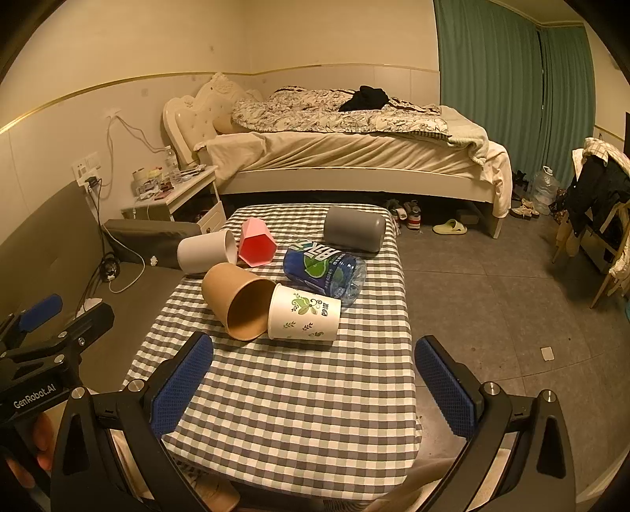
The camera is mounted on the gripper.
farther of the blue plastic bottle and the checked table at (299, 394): The blue plastic bottle.
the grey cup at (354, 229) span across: 68 mm.
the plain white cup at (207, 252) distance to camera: 387 mm.
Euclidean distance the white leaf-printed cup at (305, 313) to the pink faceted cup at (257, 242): 185 mm.
